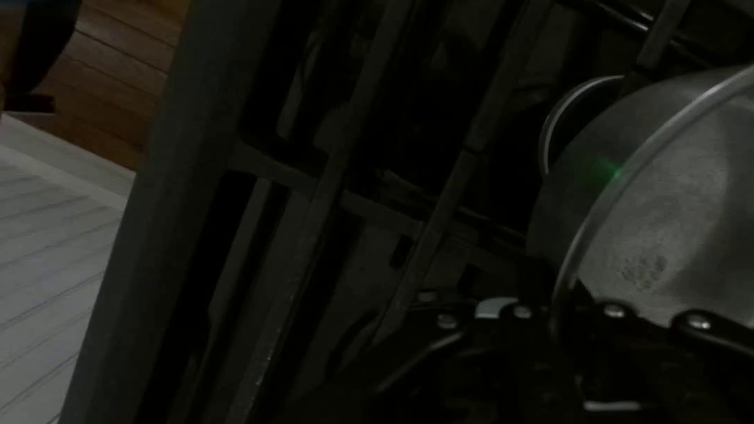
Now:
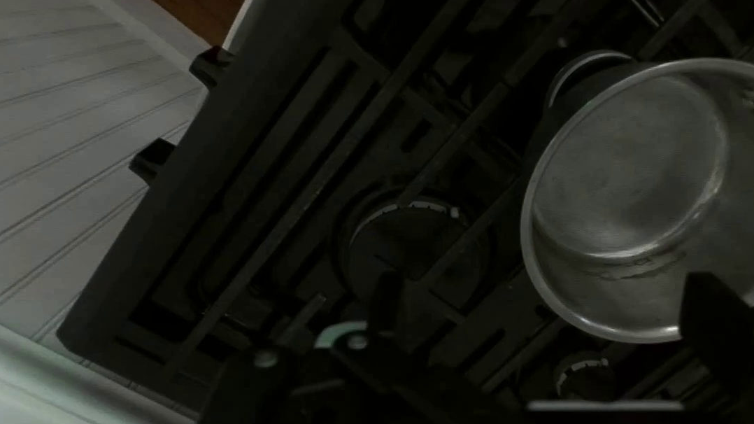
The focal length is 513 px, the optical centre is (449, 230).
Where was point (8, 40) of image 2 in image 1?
[20, 260]
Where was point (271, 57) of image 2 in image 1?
[164, 202]
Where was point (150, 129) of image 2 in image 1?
hidden
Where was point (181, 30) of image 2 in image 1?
hidden
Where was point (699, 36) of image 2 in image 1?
[713, 20]
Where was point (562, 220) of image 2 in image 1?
hidden
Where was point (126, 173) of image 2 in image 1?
hidden
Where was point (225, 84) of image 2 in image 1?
[121, 251]
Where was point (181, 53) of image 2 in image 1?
hidden
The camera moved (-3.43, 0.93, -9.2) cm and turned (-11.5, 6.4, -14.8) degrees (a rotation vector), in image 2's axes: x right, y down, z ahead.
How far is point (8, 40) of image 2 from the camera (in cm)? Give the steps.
In image 1: (20, 260)
Lens distortion: small
Corrected for the turn = (20, 260) rotated by (11.5, -6.4, 14.8) degrees = (-82, 19)
Parallax in x = -82 - 8 = -90 px
Pixels from centre = -82 - 449 = -531 px
Depth = (focal length * move right - pixels from centre * move ahead) / parallax = (513 * (-3.43) - (-531) * (-9.2)) / (-90) = (-1759.59 - 4885.2) / (-90) = -6644.79 / (-90) = 73.8 cm
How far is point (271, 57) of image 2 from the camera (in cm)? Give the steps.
In image 1: (164, 202)
Lens distortion: small
Corrected for the turn = (164, 202) rotated by (11.5, -6.4, 14.8) degrees = (101, 1)
Parallax in x = 101 - 271 = -170 px
Pixels from centre = 101 - 449 = -348 px
Depth = (focal length * move right - pixels from centre * move ahead) / parallax = (513 * (-3.43) - (-348) * (-9.2)) / (-170) = (-1759.59 - 3201.6) / (-170) = -4961.19 / (-170) = 29.2 cm
